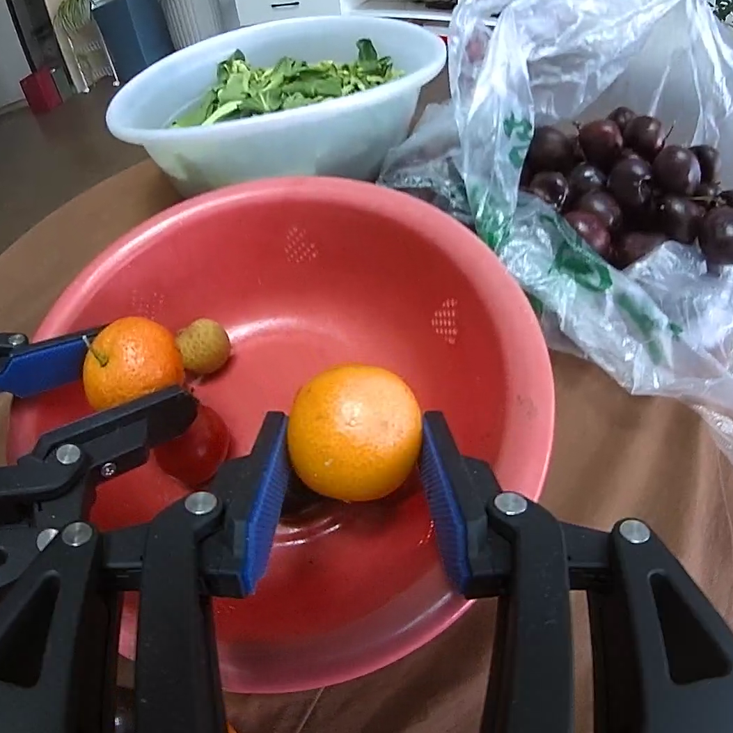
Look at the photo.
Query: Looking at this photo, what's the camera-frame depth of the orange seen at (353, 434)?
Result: ~10.0 cm
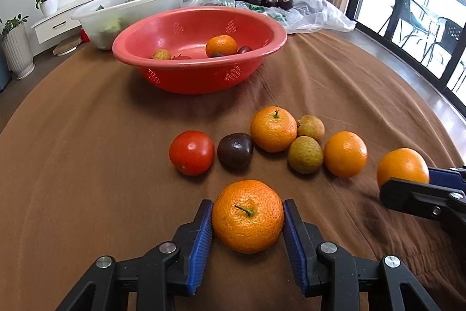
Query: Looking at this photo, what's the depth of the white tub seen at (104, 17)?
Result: ~22.7 cm
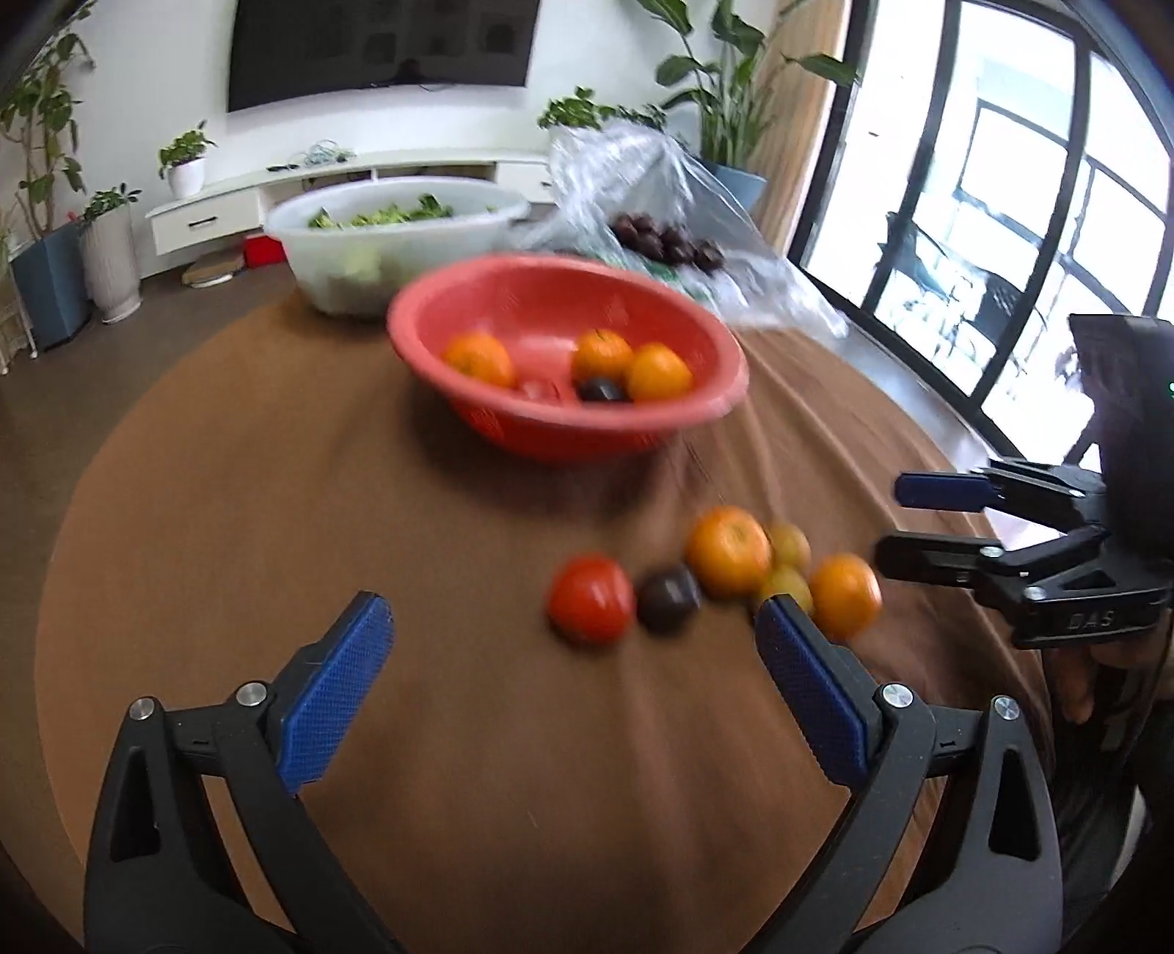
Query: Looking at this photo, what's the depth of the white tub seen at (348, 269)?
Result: ~27.5 cm
